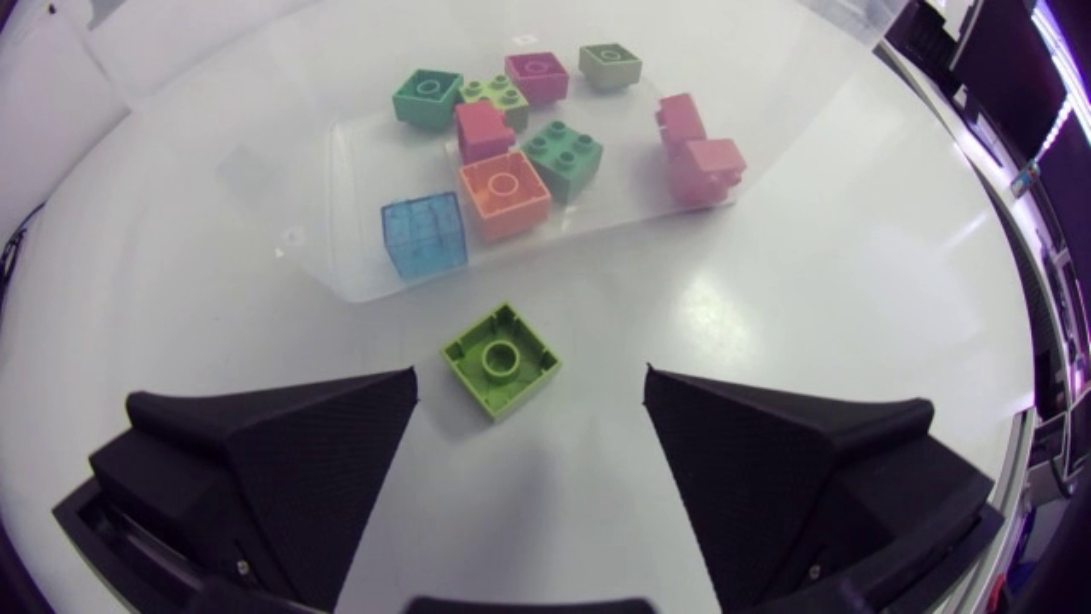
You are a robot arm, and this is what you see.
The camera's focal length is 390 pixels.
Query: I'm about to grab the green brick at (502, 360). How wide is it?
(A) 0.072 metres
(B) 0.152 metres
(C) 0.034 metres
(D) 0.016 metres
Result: (C)
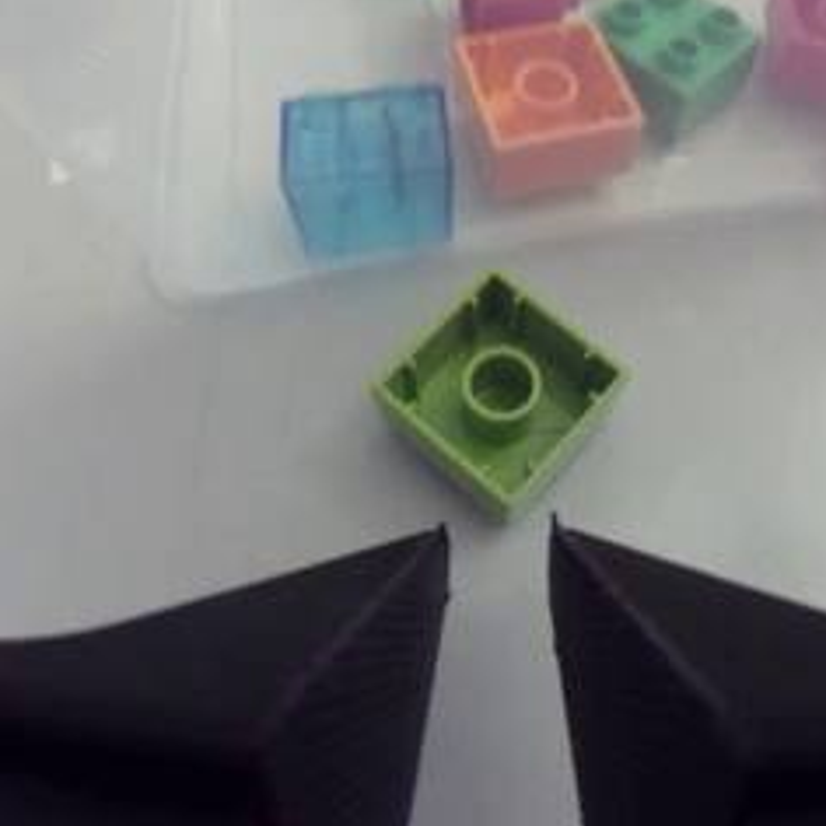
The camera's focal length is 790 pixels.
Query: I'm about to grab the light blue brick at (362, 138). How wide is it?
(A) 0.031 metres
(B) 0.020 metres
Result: (A)
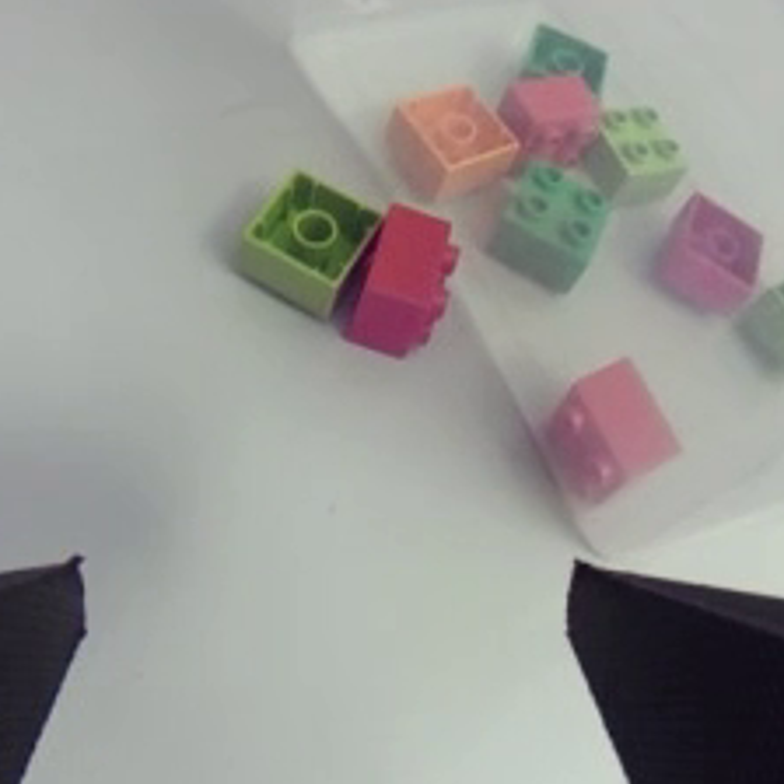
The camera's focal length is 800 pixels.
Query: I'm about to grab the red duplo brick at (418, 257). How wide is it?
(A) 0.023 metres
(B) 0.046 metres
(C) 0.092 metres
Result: (A)
